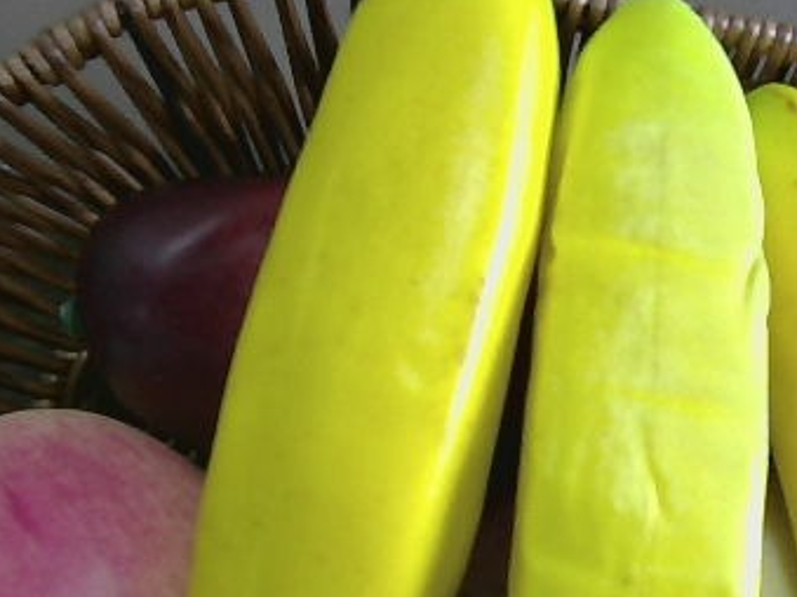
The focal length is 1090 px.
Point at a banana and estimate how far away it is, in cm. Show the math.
Location: (374, 351)
Endpoints: (228, 388), (492, 445)
Apparent size = √((492 - 228)² + (445 - 388)²) = 270 px
Physical size ≈ 3.9 cm
Distance = focal length · physical size / apparent size = 1090 · 3.9 / 270 = 15.7 cm
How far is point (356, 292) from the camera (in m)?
0.15
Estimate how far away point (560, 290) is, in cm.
15.5
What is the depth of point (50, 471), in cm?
18.5
